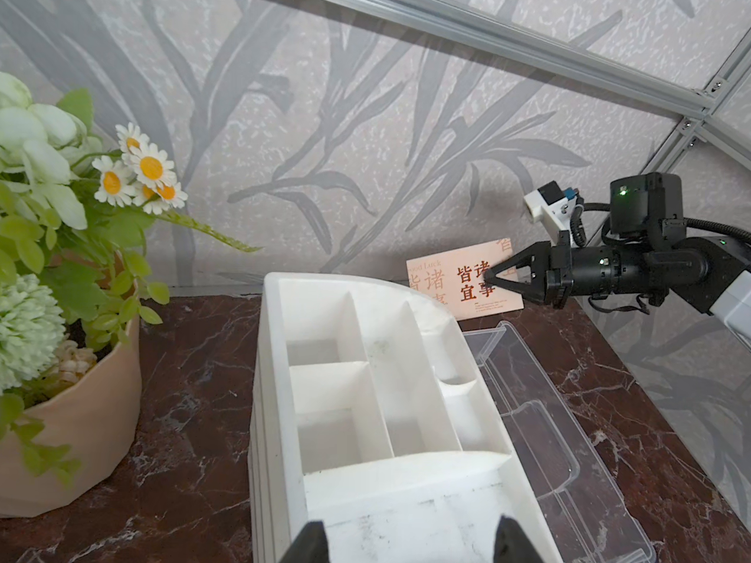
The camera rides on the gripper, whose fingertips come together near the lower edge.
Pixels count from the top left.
whats the distance to the potted plant at (1, 217) from the gripper fingers
Report lengths in mm. Roughly is fine. Tell me briefly.
210 millimetres, roughly.

You're trying to reach the white organizer at (390, 497). Move left or right? Tell me briefly.
The white organizer at (390, 497)? left.

